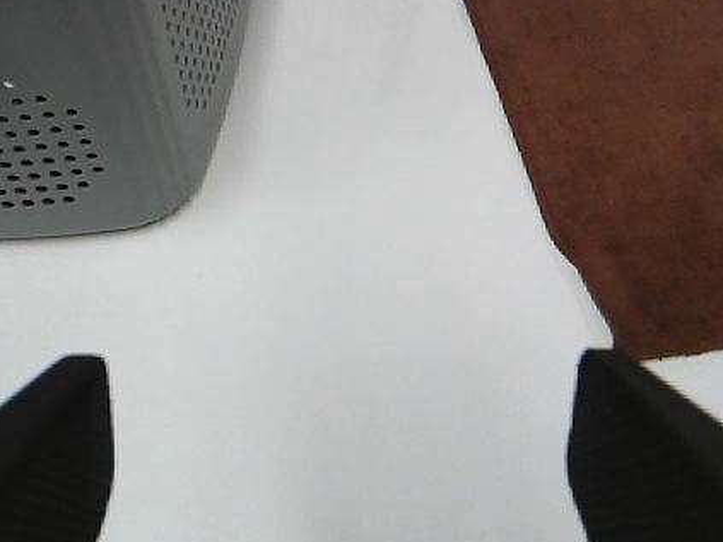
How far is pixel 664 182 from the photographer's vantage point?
1.510ft

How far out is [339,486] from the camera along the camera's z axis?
14.65 inches

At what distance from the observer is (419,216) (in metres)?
0.45

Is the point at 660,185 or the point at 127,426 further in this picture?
the point at 660,185

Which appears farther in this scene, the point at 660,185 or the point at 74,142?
the point at 660,185

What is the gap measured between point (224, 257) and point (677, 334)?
0.742ft

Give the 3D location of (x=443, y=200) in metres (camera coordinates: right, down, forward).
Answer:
(0.045, -0.038, 0.460)

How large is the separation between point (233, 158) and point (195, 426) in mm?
165

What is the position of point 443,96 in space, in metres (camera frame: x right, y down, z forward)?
(0.050, -0.106, 0.507)

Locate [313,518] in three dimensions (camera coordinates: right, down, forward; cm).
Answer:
(-2.0, 10.2, 36.4)

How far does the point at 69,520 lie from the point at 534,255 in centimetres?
35.5

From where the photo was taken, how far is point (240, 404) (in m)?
0.40

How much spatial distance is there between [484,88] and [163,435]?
0.906 ft

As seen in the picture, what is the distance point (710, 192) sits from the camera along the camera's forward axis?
45.5cm

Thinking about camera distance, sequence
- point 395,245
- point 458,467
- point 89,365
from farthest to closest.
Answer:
point 395,245 > point 458,467 > point 89,365

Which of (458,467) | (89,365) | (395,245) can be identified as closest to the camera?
(89,365)

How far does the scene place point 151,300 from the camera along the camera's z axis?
43.0 centimetres

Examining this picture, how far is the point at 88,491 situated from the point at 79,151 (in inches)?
12.19

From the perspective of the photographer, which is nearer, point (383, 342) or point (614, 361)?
point (614, 361)

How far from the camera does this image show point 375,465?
14.82 inches

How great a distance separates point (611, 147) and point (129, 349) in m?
0.28

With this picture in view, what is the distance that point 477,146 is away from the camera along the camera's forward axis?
0.48m

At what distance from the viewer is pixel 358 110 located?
0.50 m
